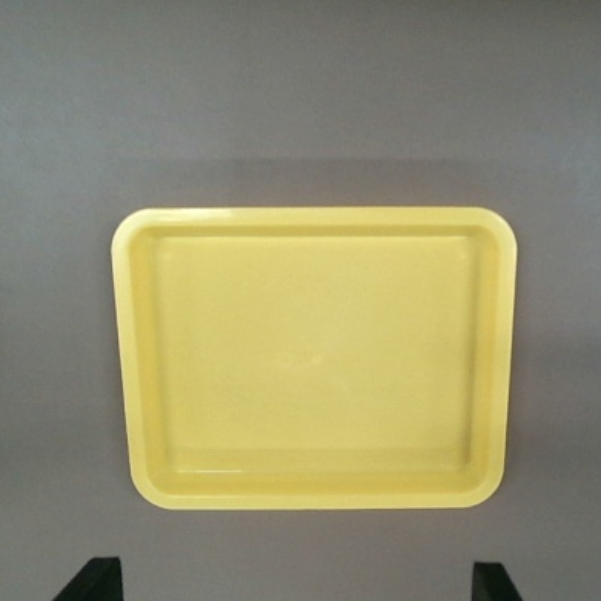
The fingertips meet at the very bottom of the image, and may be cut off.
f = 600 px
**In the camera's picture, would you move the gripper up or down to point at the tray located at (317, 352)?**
Up

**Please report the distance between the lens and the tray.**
Approx. 53 cm

